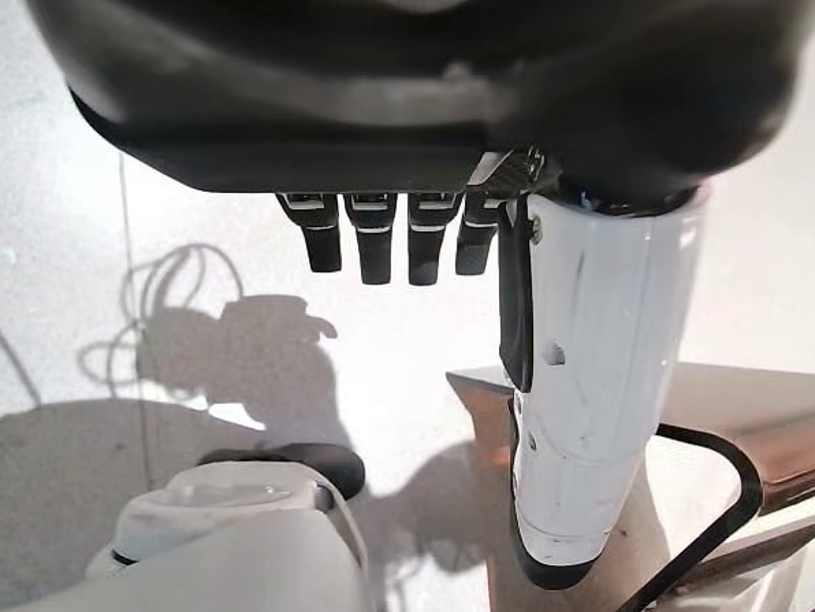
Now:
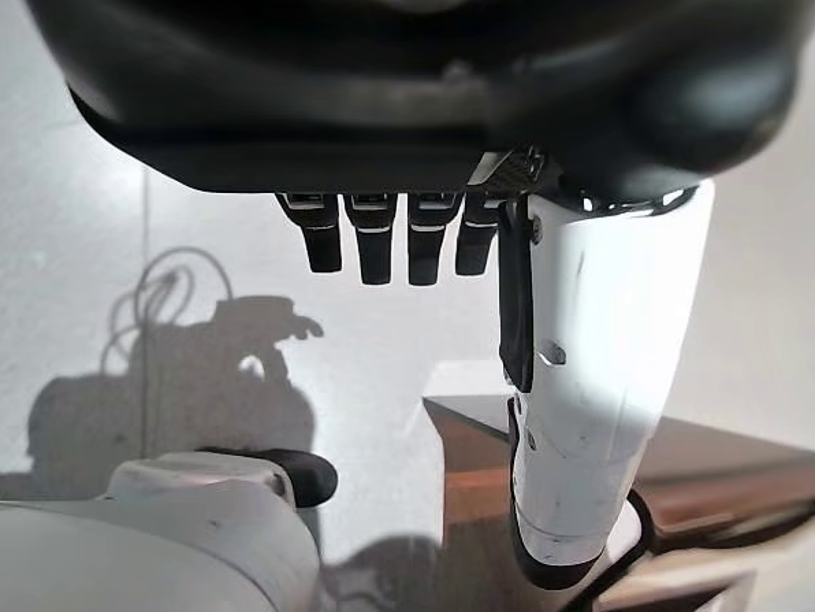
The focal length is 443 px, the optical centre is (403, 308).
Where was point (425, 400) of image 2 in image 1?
[450, 375]
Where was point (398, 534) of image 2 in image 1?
[434, 518]
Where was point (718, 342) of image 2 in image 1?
[748, 292]
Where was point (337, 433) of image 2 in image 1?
[360, 421]
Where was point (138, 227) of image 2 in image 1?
[118, 212]
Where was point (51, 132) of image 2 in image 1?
[11, 112]
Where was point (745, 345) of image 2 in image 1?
[775, 292]
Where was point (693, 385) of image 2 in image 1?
[727, 338]
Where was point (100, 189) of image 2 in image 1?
[71, 173]
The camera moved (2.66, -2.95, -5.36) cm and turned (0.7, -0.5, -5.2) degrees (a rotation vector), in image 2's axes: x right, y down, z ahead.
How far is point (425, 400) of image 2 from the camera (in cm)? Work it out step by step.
In image 1: (450, 375)
Lens distortion: small
Corrected for the turn = (450, 375) rotated by (-0.7, 0.5, 5.2) degrees = (447, 385)
Disparity in x = 447 - 425 = 22 px
Pixels from centre = 447 - 403 = 44 px
Depth = (focal length * move right - pixels from centre * move ahead) / disparity = (443 * 2.66 - 44 * (-5.36)) / 22 = (1178.38 - (-235.84)) / 22 = 1414.22 / 22 = 64.3 cm
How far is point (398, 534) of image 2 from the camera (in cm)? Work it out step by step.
In image 1: (434, 518)
Lens distortion: small
Corrected for the turn = (434, 518) rotated by (-0.7, 0.5, 5.2) degrees = (419, 527)
Disparity in x = 419 - 398 = 21 px
Pixels from centre = 419 - 403 = 16 px
Depth = (focal length * move right - pixels from centre * move ahead) / disparity = (443 * 2.66 - 16 * (-5.36)) / 21 = (1178.38 - (-85.76)) / 21 = 1264.14 / 21 = 60.2 cm
